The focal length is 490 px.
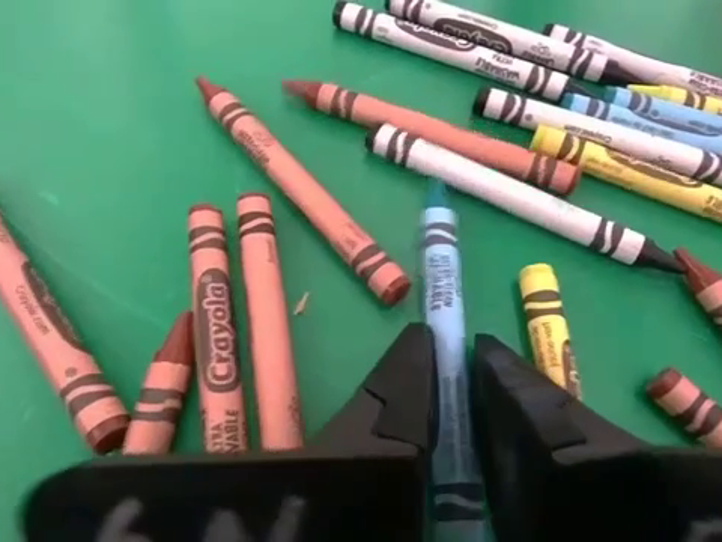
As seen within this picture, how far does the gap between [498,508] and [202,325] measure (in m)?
0.066

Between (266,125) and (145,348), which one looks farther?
(266,125)

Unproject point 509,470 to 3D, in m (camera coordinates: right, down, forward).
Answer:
(0.024, 0.032, 0.075)

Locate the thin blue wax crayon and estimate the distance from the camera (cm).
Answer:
(438, 301), 10.4 cm

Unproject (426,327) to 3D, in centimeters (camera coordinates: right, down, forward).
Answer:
(1.4, 1.2, 10.4)

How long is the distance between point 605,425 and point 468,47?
12.2 cm

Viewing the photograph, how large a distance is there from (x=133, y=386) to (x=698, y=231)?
5.53 inches

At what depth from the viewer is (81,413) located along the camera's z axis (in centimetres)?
9.1

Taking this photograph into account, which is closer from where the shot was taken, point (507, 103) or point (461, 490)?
point (461, 490)

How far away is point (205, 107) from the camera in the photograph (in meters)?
0.135

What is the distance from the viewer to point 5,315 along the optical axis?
0.346 ft

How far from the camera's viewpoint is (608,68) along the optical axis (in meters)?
0.141

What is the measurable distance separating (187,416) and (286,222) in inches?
1.90

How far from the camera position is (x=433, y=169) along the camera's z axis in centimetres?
12.4

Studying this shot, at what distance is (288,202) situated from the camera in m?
0.122

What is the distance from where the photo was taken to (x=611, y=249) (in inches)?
4.43

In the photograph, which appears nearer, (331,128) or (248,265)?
(248,265)

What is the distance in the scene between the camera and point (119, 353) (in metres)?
0.100
